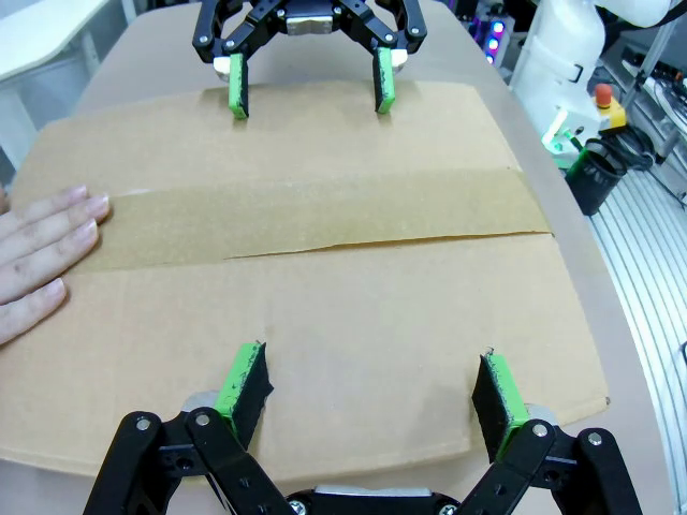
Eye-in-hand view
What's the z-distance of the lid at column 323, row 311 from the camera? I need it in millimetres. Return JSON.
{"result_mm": 170}
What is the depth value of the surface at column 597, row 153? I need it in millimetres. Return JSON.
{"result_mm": 483}
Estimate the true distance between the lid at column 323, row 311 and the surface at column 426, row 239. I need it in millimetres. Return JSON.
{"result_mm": 64}
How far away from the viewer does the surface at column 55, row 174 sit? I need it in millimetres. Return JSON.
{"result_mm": 209}
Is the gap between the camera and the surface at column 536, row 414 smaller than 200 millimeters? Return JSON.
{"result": true}
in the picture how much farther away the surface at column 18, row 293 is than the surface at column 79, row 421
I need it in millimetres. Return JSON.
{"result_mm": 22}
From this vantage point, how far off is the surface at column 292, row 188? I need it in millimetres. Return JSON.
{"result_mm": 206}
